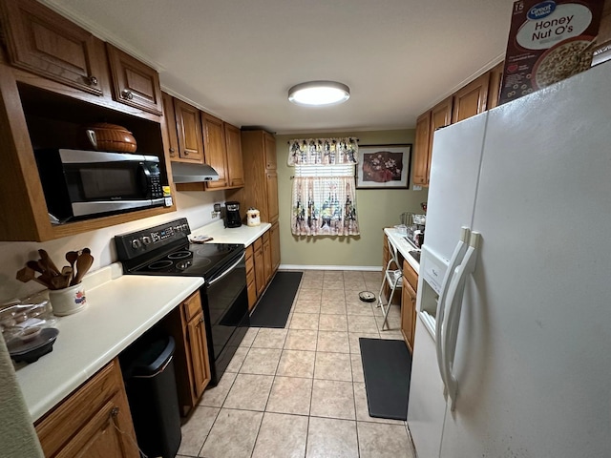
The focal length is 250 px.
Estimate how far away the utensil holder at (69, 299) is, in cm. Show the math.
Edges: (50, 304), (86, 296)
True size across the line of sight: about 17.8 cm
Apparent size = sqrt((86 - 50)^2 + (304 - 296)^2) = 37 px
Distance from the camera = focal length * true size / apparent size = 250 * 17.8 / 37 = 120.3 cm
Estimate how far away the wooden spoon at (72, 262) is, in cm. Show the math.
Edges: (74, 250), (70, 285)
True size across the line of sight: about 17.9 cm
Apparent size = sqrt((74 - 70)^2 + (285 - 250)^2) = 35 px
Distance from the camera = focal length * true size / apparent size = 250 * 17.9 / 35 = 127.9 cm
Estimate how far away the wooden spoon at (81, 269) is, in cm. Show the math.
Edges: (89, 251), (72, 285)
True size across the line of sight: about 19.2 cm
Apparent size = sqrt((89 - 72)^2 + (285 - 251)^2) = 38 px
Distance from the camera = focal length * true size / apparent size = 250 * 19.2 / 38 = 126.3 cm
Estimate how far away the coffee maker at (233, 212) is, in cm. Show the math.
Edges: (231, 201), (233, 228)
True size across the line of sight: about 36.0 cm
Apparent size = sqrt((233 - 231)^2 + (228 - 201)^2) = 27 px
Distance from the camera = focal length * true size / apparent size = 250 * 36.0 / 27 = 333.3 cm
